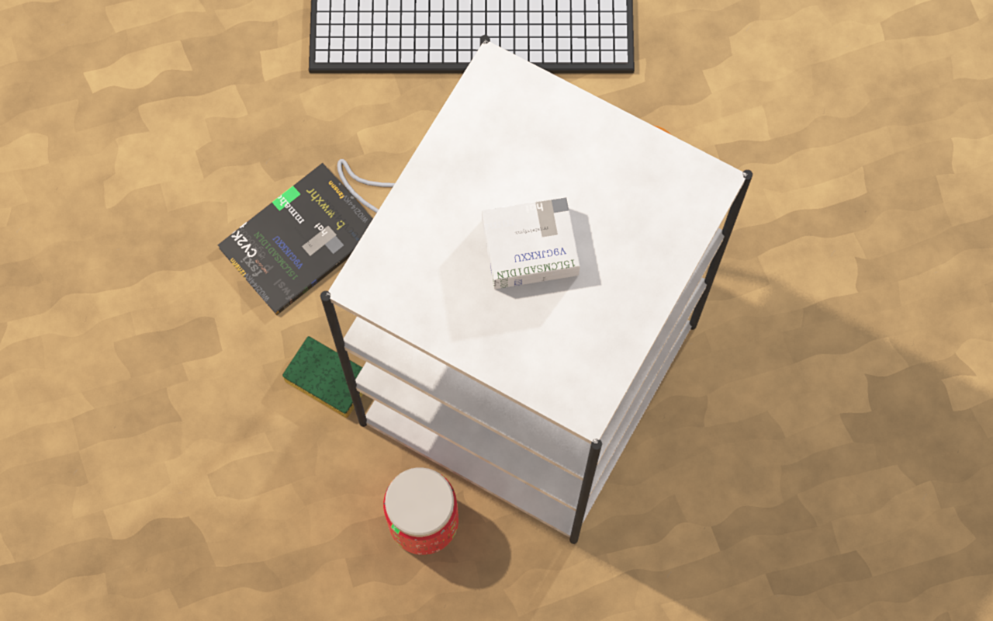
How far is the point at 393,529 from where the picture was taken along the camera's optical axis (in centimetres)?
209.8

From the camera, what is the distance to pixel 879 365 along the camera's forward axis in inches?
89.26

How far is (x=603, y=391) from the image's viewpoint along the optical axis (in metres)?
1.72

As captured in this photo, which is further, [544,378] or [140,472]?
[140,472]

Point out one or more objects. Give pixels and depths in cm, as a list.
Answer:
- keyboard [459,30]: 238.7 cm
- book [297,238]: 230.2 cm

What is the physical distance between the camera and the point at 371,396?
206.6 cm

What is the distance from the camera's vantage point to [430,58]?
2375 mm

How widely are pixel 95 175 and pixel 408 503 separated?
0.64m

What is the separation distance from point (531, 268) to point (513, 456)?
383mm

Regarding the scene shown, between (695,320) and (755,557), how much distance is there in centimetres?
30.3

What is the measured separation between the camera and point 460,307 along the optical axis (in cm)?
174.2

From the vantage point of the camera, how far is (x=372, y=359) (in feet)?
6.24

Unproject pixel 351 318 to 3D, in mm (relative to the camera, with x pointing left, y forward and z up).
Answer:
(185, 2285, -10)

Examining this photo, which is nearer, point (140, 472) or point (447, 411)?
point (447, 411)

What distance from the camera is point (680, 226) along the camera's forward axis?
176.7 centimetres

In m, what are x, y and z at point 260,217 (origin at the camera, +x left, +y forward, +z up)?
(0.306, 2.310, 0.120)

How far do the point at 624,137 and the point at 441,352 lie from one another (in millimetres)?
289

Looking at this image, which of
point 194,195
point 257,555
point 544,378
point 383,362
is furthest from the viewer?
point 194,195
